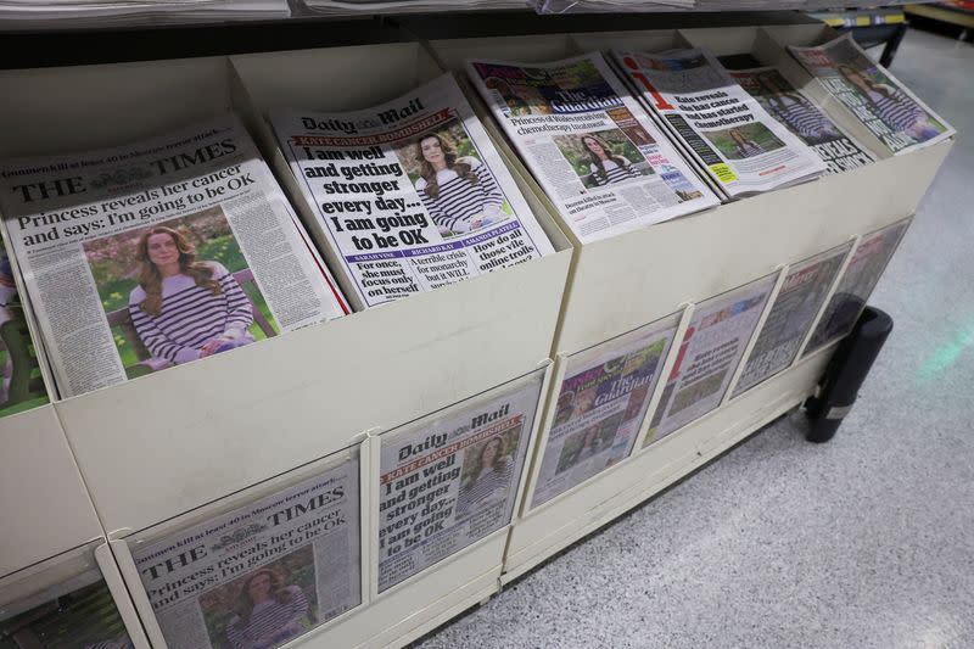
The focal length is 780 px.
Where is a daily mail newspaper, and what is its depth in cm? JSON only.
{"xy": [409, 194], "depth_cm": 101.5}
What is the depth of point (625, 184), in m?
1.108
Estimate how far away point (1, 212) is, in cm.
82.6
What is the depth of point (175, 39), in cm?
98.6
